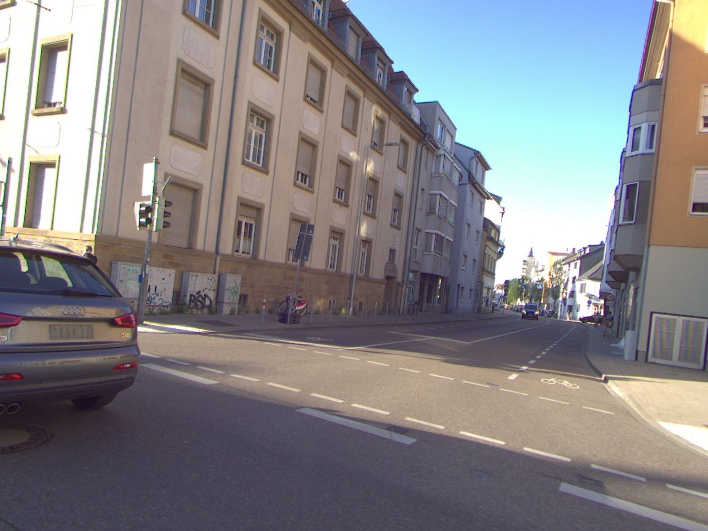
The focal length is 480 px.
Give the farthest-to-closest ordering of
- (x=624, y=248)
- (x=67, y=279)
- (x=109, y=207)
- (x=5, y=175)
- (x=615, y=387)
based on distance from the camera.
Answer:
1. (x=624, y=248)
2. (x=5, y=175)
3. (x=109, y=207)
4. (x=615, y=387)
5. (x=67, y=279)

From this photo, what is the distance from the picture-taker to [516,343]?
21.9 meters

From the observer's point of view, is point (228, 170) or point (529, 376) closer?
point (529, 376)

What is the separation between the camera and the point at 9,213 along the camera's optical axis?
48.0ft

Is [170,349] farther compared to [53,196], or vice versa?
[53,196]

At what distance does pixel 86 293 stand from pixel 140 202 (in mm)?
10520

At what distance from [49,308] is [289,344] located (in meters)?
8.94

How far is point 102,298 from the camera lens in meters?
4.02

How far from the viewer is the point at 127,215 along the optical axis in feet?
44.5

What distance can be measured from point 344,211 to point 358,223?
1528 mm

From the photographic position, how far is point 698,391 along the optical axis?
1167 cm

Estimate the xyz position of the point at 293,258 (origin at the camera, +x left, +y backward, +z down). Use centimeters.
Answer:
(272, -2151, -30)

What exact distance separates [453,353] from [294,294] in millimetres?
6079

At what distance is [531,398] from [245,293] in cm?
1195

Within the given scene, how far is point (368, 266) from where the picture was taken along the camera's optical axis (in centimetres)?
2752

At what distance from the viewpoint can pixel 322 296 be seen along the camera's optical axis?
906 inches

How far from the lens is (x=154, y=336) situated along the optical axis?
411 cm

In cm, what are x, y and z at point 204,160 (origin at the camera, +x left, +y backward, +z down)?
(497, -1604, -333)

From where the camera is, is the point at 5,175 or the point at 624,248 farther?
the point at 624,248

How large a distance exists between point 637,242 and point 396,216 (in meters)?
14.4

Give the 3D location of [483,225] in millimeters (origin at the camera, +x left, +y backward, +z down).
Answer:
(-13679, -52149, -4032)

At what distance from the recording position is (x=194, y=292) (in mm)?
15435

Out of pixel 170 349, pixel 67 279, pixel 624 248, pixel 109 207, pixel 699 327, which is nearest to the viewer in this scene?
pixel 67 279
